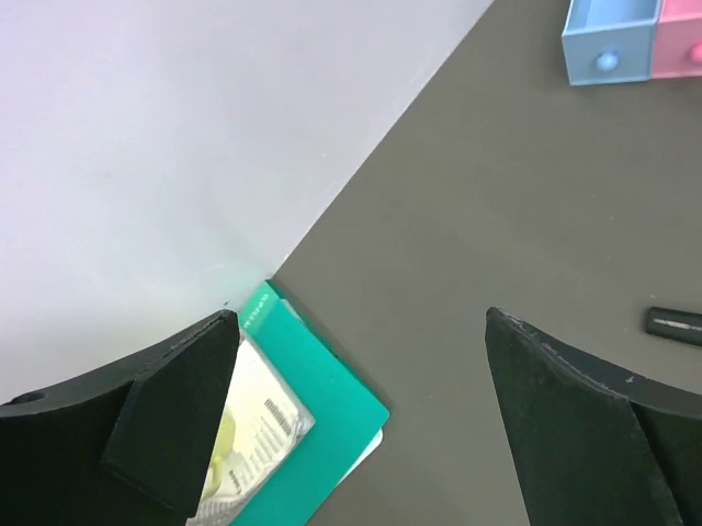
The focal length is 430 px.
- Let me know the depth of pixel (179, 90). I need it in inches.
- Approximately 14.1 inches.
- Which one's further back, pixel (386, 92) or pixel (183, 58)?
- Pixel (386, 92).
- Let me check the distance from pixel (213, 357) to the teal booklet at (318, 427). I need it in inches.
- Approximately 15.1 inches.
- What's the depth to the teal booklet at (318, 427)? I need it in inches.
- Approximately 18.7 inches.
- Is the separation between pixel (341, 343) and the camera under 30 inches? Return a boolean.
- True
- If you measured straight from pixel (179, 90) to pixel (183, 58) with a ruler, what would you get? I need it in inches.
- Approximately 1.0 inches.
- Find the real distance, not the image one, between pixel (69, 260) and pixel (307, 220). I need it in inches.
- Approximately 10.5 inches.
